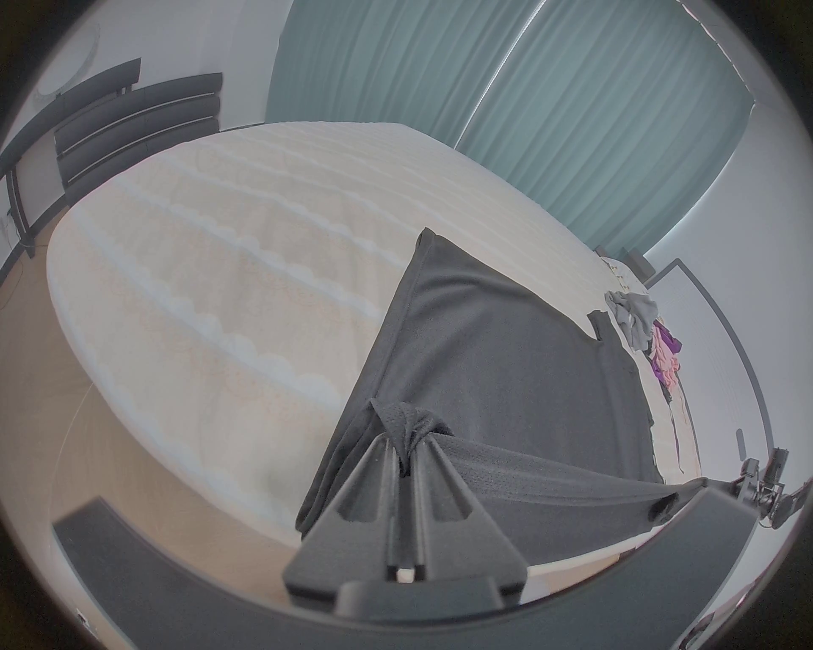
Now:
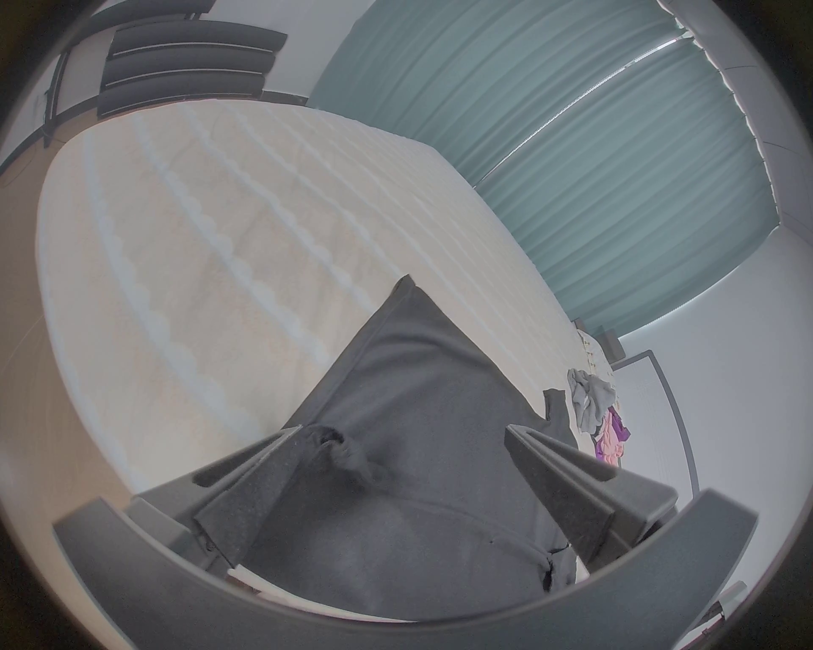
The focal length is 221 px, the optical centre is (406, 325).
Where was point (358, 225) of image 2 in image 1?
[363, 200]
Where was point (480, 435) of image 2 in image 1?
[542, 359]
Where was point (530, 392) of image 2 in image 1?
[575, 315]
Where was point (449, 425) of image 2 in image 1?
[510, 353]
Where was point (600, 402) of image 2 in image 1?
[645, 316]
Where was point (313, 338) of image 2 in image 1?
[359, 298]
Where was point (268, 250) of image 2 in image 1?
[292, 237]
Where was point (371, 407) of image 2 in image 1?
[433, 347]
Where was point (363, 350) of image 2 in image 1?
[409, 298]
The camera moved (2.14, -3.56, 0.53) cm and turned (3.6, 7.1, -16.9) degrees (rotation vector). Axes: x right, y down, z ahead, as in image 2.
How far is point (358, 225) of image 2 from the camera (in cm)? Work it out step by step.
Same point in image 1: (363, 200)
Lens distortion: too large to triangulate
Estimated depth ≈ 27.4 cm
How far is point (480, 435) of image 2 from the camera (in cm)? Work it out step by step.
Same point in image 1: (542, 359)
Lens distortion: too large to triangulate
Estimated depth ≈ 23.6 cm
